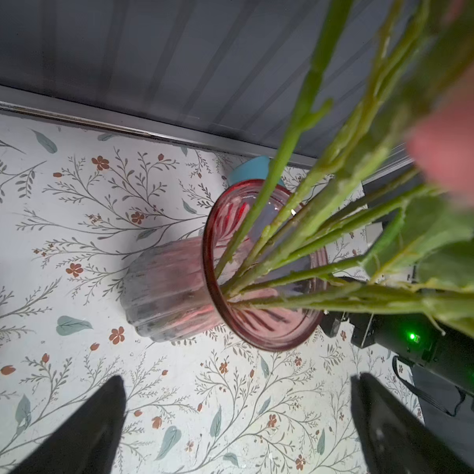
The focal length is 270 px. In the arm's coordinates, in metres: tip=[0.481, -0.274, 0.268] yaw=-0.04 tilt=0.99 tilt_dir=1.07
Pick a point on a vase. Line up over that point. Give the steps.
Vase: pixel (174, 303)
Spot straight below the gripper: (110, 361)
Gap right in the picture ≈ 0.016 m
Gap up in the picture ≈ 0.043 m
Picture right, in the arm's axes = (cos(yaw), sin(yaw)) = (cos(-0.04), sin(-0.04)) = (0.999, -0.040)
Picture up, in the arm's axes = (-sin(yaw), cos(yaw)) = (0.040, 0.999)
Move = gap right * picture right + gap up * picture up = 0.016 * (0.999, -0.040) + 0.043 * (0.040, 0.999) = (0.018, 0.042) m
Goal = tip + move = (0.481, -0.274) + (0.018, 0.042) = (0.499, -0.232) m
Length of the move = sqrt(0.018^2 + 0.042^2) = 0.046 m
Lined up before the move (within 0.02 m)? 0.046 >= 0.02, so no
